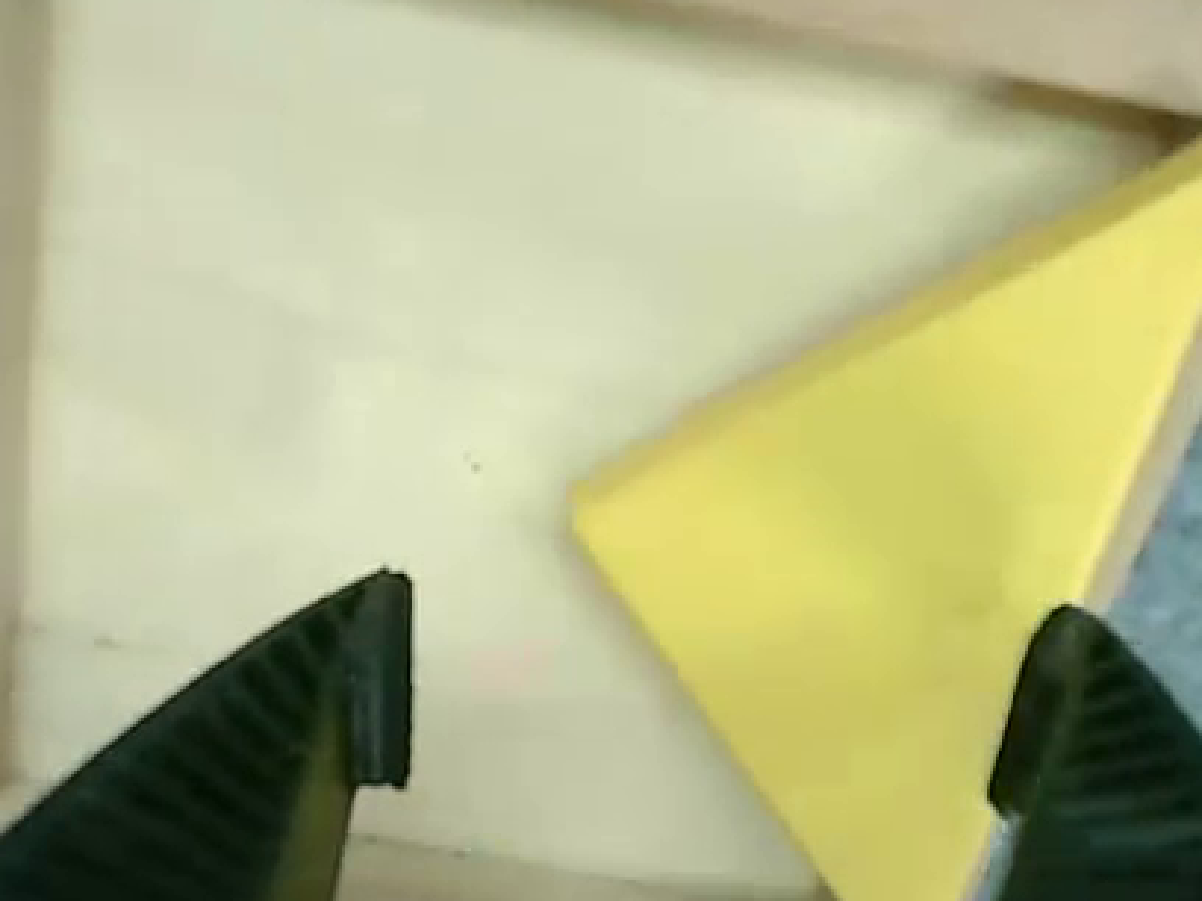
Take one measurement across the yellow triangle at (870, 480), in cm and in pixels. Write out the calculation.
Physical size ≈ 4.3 cm
Endpoints: (695, 409), (1095, 573)
Size in pixels = √((1095 - 695)² + (573 - 409)²) = 432 px
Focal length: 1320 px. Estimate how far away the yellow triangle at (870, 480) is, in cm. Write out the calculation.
Depth = focal length × physical size / size in pixels = 1320 × 4.3 / 432 = 13.1 cm
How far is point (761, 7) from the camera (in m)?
0.112
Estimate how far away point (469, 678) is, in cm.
14.8
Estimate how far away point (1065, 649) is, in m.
0.108
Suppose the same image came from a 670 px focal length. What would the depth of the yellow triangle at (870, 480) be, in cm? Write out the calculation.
Depth = focal length × physical size / size in pixels = 670 × 4.3 / 432 = 6.7 cm
